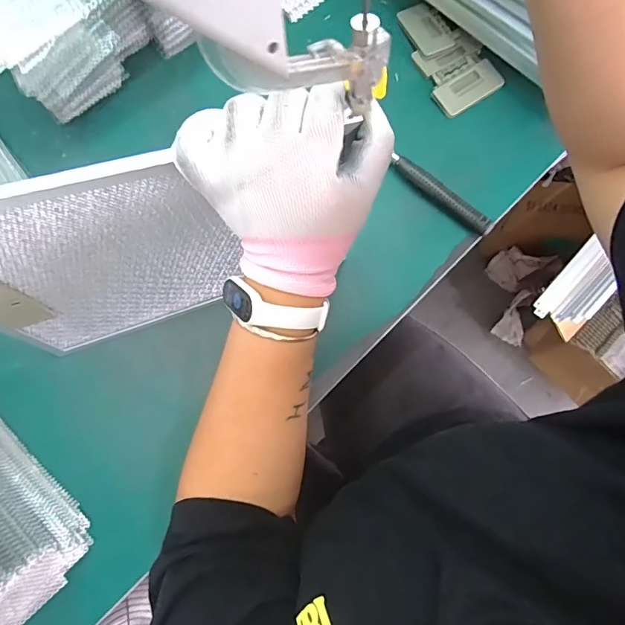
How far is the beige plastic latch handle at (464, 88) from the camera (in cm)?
54.9
